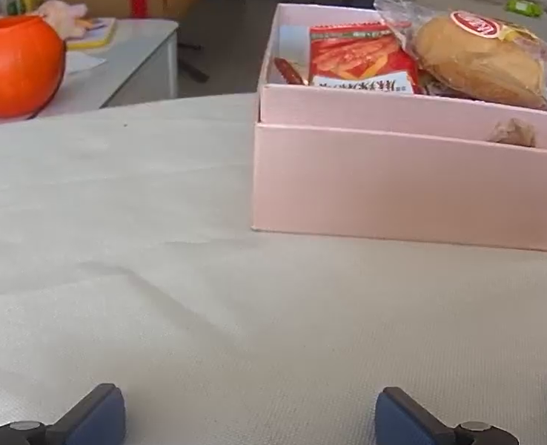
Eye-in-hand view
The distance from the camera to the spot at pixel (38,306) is 19.6 cm.
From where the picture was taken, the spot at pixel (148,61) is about 97.4 cm away.
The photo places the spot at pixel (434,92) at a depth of 27.5 cm.
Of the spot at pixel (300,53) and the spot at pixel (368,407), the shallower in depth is the spot at pixel (368,407).
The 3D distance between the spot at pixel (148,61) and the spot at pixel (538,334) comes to 91.3 cm.
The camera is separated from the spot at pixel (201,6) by 343.3 cm.
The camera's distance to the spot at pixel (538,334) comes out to 19.4 cm.
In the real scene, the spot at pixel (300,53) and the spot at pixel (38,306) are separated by 25.4 cm, point to point.
